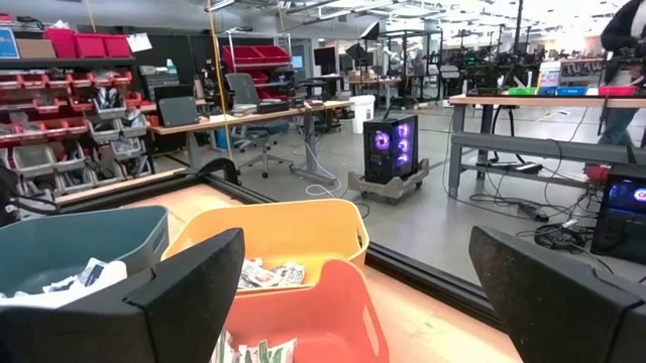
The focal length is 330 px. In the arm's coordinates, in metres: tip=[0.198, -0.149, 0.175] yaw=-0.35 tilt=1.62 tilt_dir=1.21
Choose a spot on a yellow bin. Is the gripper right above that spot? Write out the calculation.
Yellow bin: at (306, 232)
Going straight down, the gripper lands: below the image
Gap right in the image ~ -0.044 m
Gap up in the image ~ 0.304 m
Image right, in the arm's axes = (cos(yaw), sin(yaw)) = (cos(-0.35), sin(-0.35)) = (0.939, -0.343)
Image up, in the arm's axes = (-sin(yaw), cos(yaw)) = (0.343, 0.939)
Move = gap right * image right + gap up * image up = -0.044 * (0.939, -0.343) + 0.304 * (0.343, 0.939) = (0.063, 0.301) m
New position = tip + move = (0.198, -0.149) + (0.063, 0.301) = (0.261, 0.152) m
Length of the move = sqrt(0.063**2 + 0.301**2) = 0.308 m
Lined up (within 0.02 m)? 0.308 >= 0.02, so no
